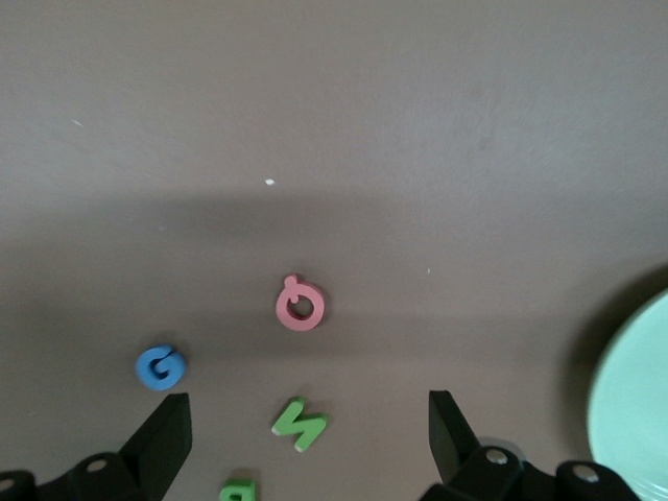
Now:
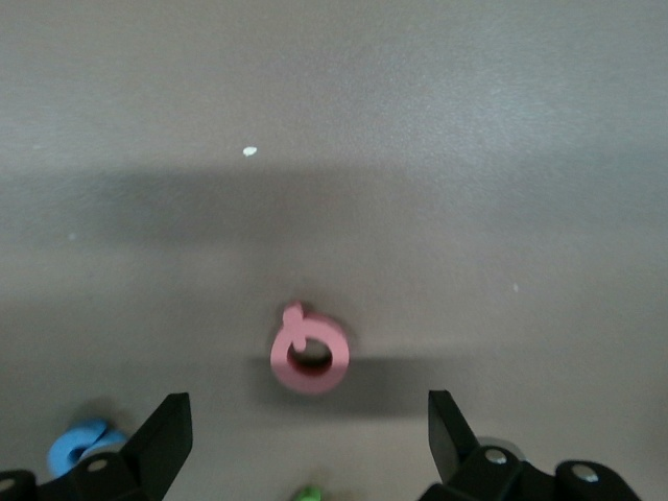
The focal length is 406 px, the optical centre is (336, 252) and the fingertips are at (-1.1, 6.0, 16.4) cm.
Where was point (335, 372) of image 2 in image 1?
[315, 317]
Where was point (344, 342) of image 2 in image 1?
[322, 299]
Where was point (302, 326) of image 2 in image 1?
[296, 288]
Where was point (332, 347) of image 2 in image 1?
[314, 302]
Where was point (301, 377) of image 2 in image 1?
[294, 319]
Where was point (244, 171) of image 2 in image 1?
[266, 194]
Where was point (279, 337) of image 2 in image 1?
[281, 294]
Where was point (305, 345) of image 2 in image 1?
[297, 300]
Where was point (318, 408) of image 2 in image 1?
[305, 342]
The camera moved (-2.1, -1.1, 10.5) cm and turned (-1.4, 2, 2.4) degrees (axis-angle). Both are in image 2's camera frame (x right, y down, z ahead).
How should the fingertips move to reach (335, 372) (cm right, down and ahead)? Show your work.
In image 1: (315, 317)
Lens distortion: small
Without the rotation = (315, 317) rotated by (1.4, -2, -2.4) degrees = (303, 308)
Shift in y = 308 - 372 = -64 px
Pixels from centre = 308 - 252 = 56 px
Depth = (focal length * move down - pixels from centre * move ahead) / shift = (406 * (-1.1) - 56 * 10.5) / (-64) = (-446.6 - 588) / (-64) = -1034.6 / (-64) = 16.2 cm
Right of the camera = (x - centre x) * depth / focal length = (335 - 336) * 16.2 / 406 = 0.0 cm
Down from the camera = (y - centre y) * depth / focal length = (372 - 252) * 16.2 / 406 = 4.8 cm
From the fingertips = (right, down, depth) - fingertips = (0.0, 4.8, 16.2) - (-1.1, 6.0, 16.4) = (1.1, -1.2, -0.2) cm
Would closing now pinch that exact spot? maybe
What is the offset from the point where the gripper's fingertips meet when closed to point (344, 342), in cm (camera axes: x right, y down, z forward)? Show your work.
In image 1: (322, 299)
Lens distortion: small
Without the rotation = (322, 299) rotated by (1.4, -2, -2.4) degrees = (310, 290)
Shift in y = 290 - 342 = -52 px
Pixels from centre = 290 - 252 = 38 px
Depth = (focal length * move down - pixels from centre * move ahead) / shift = (406 * (-1.1) - 38 * 10.5) / (-52) = (-446.6 - 399) / (-52) = -845.6 / (-52) = 16.3 cm
Right of the camera = (x - centre x) * depth / focal length = (344 - 336) * 16.3 / 406 = 0.3 cm
Down from the camera = (y - centre y) * depth / focal length = (342 - 252) * 16.3 / 406 = 3.6 cm
From the fingertips = (right, down, depth) - fingertips = (0.3, 3.6, 16.3) - (-1.1, 6.0, 16.4) = (1.4, -2.4, -0.1) cm
Would closing now pinch that exact spot? no
